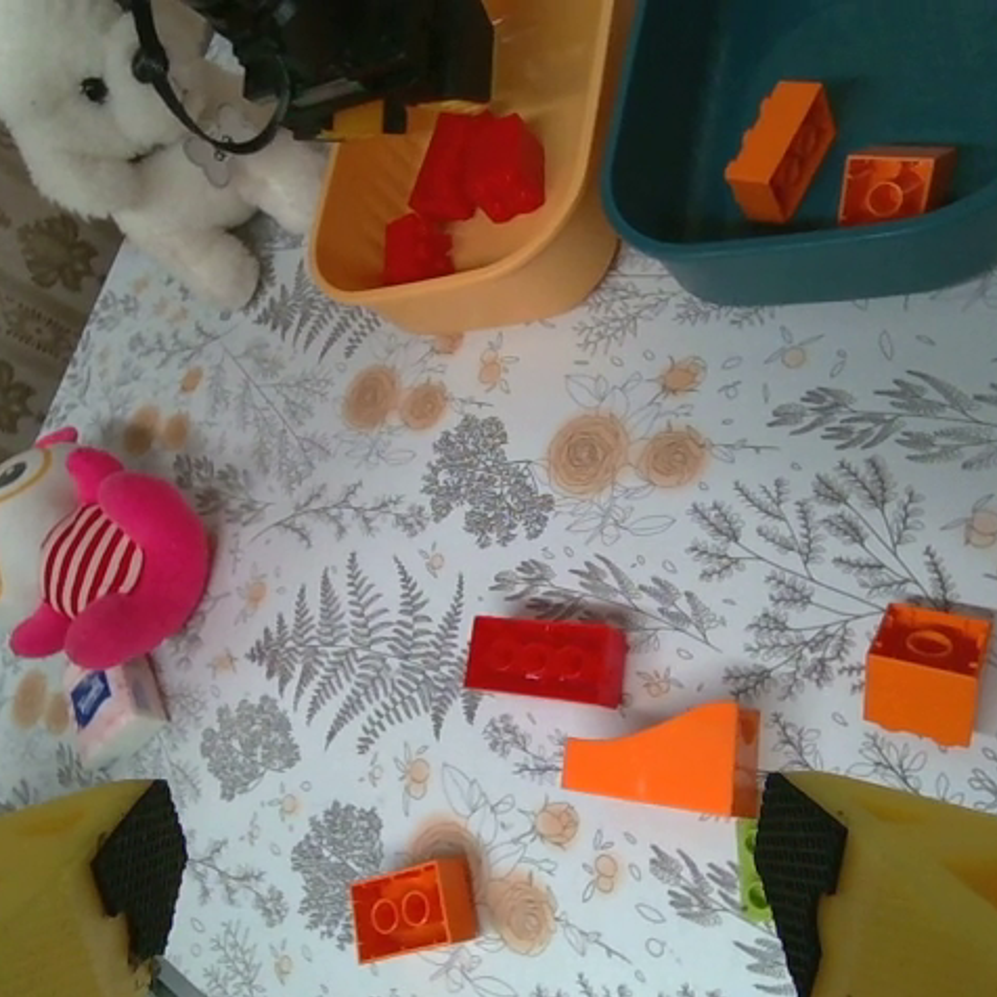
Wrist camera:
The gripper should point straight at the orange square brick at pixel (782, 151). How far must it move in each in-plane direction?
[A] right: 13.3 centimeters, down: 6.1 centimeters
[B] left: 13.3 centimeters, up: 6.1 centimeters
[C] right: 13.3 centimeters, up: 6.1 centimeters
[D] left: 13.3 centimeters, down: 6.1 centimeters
C
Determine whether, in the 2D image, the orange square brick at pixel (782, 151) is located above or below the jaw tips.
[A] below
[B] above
B
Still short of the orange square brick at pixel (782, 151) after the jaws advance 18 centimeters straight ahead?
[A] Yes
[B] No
A
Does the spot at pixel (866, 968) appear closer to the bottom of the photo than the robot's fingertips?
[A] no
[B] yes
B
